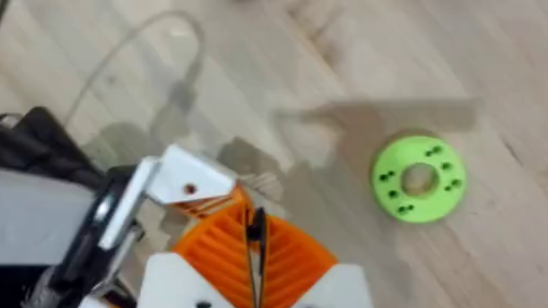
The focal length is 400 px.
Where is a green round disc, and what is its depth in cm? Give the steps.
Location: (424, 206)
Opposite edges: (372, 178), (465, 178)
Size in pixels = 465 − 372 = 93 px
Physical size ≈ 8.9 cm
Distance = focal length × physical size / size in pixels = 400 × 8.9 / 93 = 38.3 cm
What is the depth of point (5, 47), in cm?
47.2
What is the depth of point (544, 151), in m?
0.393
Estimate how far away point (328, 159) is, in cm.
42.9
